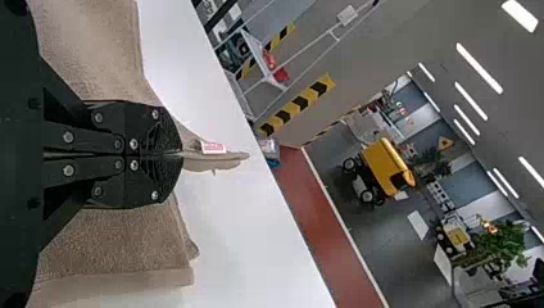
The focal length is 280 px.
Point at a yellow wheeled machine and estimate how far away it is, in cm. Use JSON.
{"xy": [379, 170], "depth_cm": 385.0}
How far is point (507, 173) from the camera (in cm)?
896.5
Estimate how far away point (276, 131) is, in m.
2.534
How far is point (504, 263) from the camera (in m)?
6.879
